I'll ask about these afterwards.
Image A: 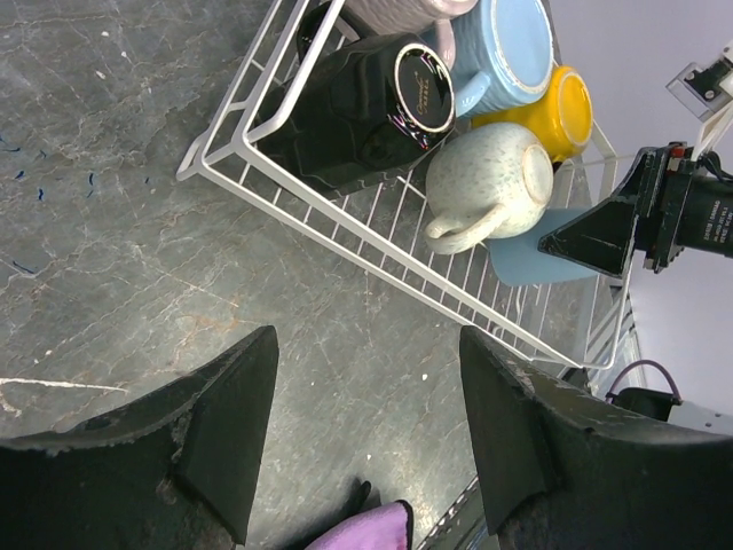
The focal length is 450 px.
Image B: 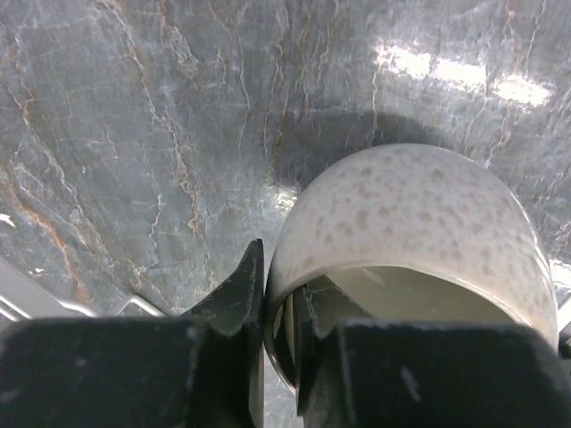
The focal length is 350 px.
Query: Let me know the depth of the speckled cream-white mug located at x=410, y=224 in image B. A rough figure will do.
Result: 4 in
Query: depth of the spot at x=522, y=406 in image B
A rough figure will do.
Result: 1 in
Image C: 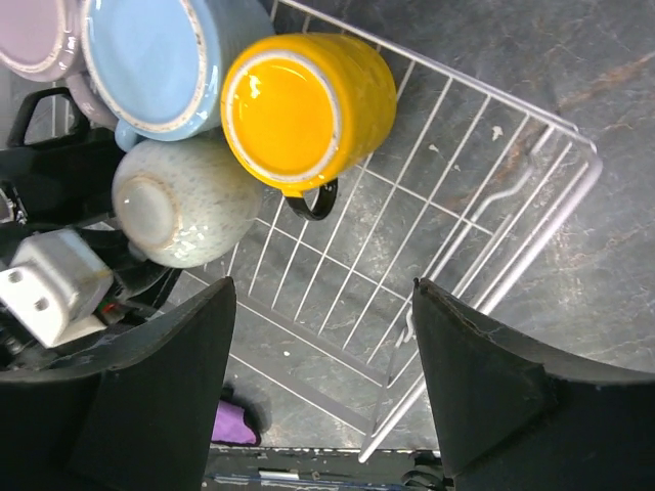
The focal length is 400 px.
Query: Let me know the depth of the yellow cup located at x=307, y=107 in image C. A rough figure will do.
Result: 8 in
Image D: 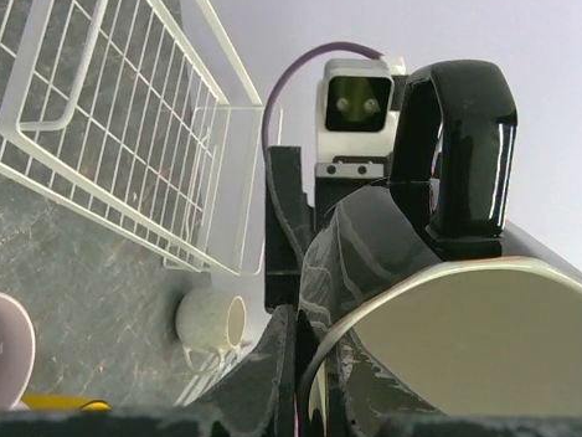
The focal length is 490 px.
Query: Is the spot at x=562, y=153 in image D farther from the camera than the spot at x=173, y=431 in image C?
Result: yep
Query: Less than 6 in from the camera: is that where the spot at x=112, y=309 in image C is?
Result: nope
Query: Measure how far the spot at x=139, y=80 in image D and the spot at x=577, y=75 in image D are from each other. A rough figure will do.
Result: 23 in
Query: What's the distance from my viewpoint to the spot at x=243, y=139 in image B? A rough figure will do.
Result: 7 in
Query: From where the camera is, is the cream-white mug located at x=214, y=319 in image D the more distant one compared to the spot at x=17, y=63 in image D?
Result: yep
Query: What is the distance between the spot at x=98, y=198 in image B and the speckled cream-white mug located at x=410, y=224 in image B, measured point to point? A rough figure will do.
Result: 7 in
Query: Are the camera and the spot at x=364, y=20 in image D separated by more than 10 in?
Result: yep
